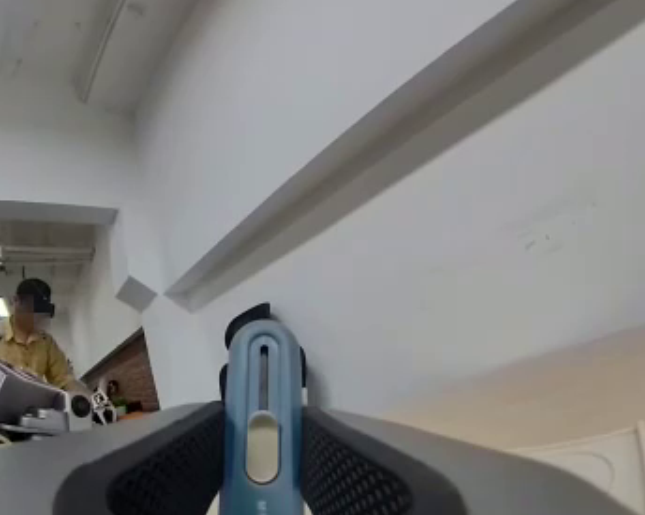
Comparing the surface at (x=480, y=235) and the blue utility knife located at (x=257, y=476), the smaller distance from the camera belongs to the blue utility knife located at (x=257, y=476).
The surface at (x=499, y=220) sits 70.1 centimeters from the camera.
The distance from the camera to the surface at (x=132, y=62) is 142.6 centimeters.
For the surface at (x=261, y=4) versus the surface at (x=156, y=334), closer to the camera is the surface at (x=261, y=4).
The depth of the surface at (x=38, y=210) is 111.4 centimeters.
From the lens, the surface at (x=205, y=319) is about 141.8 centimeters away.
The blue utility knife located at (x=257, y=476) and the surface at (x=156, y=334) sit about 165.3 centimeters from each other.
